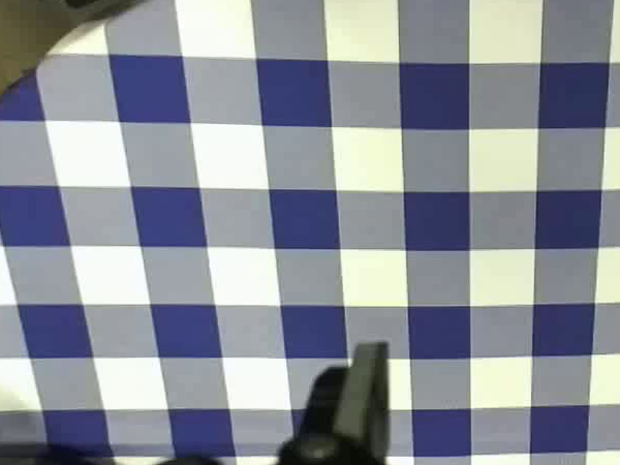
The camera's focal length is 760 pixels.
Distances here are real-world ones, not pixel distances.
A straight line from point 124,133 to point 28,432 would be 23.5 centimeters long.
Between point 520,93 and point 28,432, the one more in the foreground is point 520,93.
From where the picture was taken, point 588,461 is about 53.6 centimeters away.
Point 167,22 appears at a camera distance of 47.8 centimeters.
Looking through the camera, point 124,133 is about 50.4 centimeters away.
The distance between the lens and point 612,278 is 49.2 centimeters.
